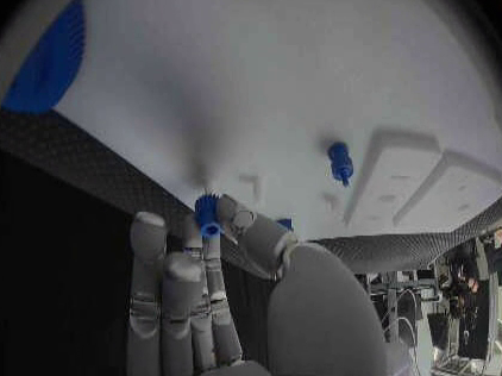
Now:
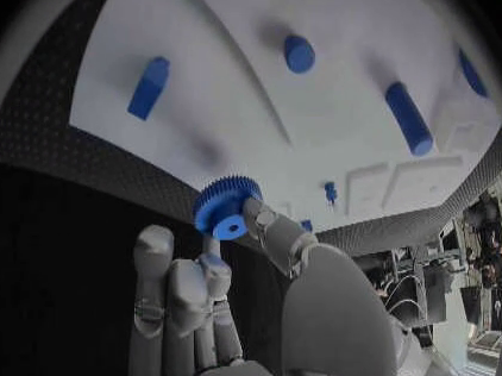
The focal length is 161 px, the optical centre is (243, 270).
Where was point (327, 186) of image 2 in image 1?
[337, 148]
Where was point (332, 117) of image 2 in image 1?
out of view
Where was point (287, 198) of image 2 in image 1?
[255, 165]
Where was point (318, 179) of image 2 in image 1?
[320, 128]
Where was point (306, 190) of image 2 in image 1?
[293, 154]
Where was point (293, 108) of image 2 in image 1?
out of view
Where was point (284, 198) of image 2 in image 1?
[250, 164]
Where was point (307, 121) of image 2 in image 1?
out of view
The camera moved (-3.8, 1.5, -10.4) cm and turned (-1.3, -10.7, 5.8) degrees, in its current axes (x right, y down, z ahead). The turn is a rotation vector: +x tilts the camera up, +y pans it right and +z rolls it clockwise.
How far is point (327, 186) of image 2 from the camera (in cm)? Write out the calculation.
Match in image 1: (337, 148)
Lens distortion: too large to triangulate
Depth: about 17.0 cm
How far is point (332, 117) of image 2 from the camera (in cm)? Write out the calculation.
Match in image 1: out of view, so can't triangulate
Depth: about 8.6 cm
